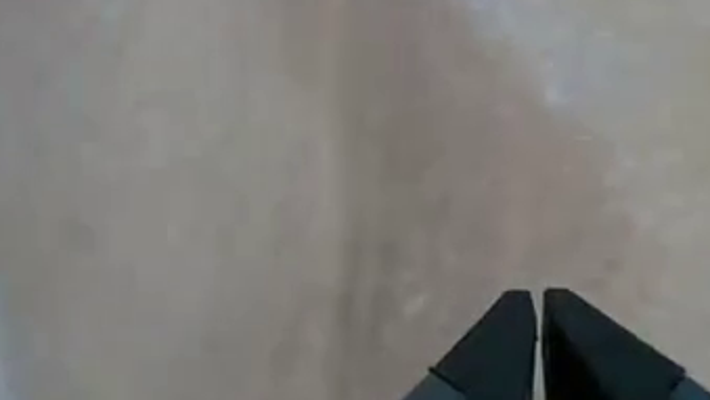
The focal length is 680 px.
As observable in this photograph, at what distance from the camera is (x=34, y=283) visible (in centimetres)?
15.9

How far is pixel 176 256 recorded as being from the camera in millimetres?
157

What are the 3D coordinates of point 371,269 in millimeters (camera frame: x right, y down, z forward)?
(4, 15, 153)

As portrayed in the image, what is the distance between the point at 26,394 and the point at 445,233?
95 millimetres

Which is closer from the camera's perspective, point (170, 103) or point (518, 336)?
point (518, 336)

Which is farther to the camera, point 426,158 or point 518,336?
point 426,158

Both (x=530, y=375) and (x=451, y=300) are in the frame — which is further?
(x=451, y=300)

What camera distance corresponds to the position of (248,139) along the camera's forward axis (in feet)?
0.517

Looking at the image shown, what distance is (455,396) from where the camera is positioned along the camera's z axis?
2.73 inches

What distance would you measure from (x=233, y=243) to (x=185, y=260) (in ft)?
0.036

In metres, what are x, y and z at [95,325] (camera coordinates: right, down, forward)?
(-0.055, 0.027, 0.157)

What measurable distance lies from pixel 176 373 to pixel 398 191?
0.204 feet

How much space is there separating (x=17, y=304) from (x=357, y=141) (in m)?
0.080

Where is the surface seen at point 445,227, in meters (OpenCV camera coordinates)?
(0.021, 0.006, 0.153)

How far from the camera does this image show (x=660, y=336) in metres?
0.147

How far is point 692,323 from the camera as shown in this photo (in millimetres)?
147

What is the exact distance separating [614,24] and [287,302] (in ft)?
0.326

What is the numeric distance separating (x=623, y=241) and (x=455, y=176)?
0.042 m

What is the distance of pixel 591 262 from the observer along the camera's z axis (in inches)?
5.88

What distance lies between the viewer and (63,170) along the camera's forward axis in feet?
0.525

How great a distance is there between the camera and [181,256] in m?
0.157
